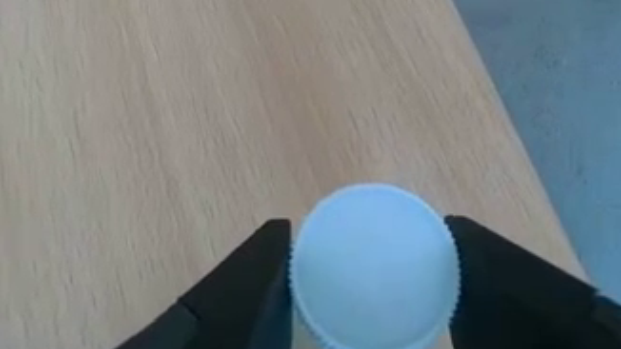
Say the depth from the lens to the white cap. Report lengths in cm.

9.5 cm

